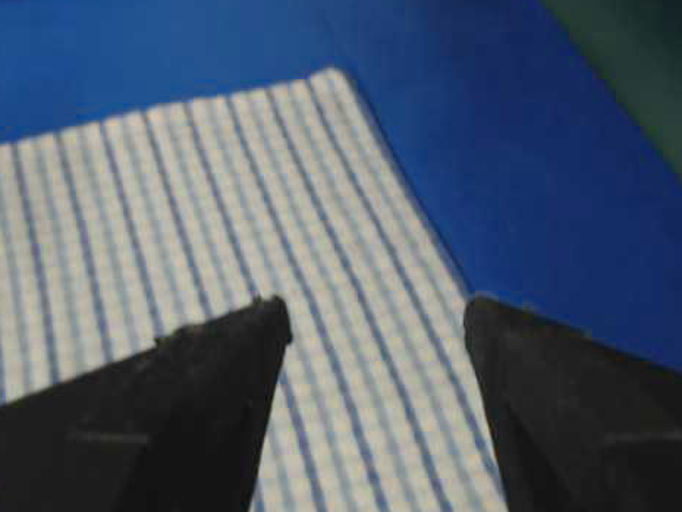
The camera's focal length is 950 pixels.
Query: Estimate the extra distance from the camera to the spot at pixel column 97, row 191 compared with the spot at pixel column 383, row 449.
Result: 12.3 cm.
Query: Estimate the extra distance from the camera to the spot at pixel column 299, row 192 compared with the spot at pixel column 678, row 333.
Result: 7.4 cm.
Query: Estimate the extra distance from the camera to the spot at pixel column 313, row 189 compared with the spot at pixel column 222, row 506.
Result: 44.4 cm.
